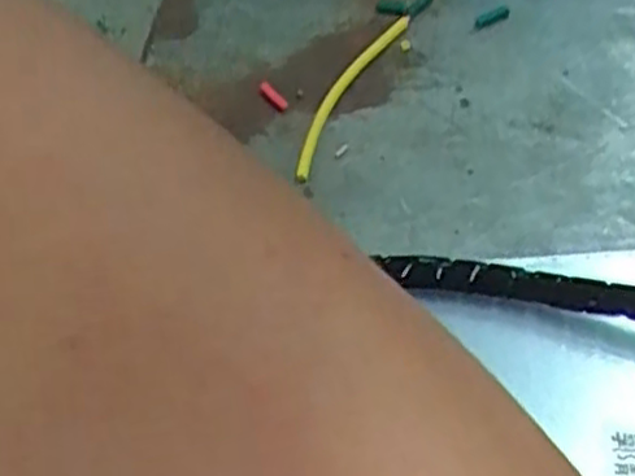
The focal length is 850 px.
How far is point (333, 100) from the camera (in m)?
0.31
